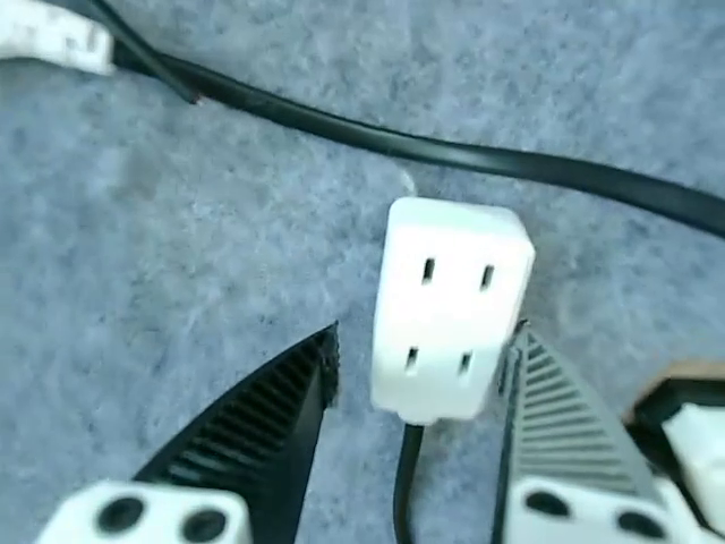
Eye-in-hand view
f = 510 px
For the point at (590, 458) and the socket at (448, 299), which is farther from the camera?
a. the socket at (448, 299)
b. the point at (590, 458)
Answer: a
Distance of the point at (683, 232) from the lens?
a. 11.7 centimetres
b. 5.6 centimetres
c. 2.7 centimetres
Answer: a
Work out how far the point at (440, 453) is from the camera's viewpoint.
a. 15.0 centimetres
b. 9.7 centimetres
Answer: a
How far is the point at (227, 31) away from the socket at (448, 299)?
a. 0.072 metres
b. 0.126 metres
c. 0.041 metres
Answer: a
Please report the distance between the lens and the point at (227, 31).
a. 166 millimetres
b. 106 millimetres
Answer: b
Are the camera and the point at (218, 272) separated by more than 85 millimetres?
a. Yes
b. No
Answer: a
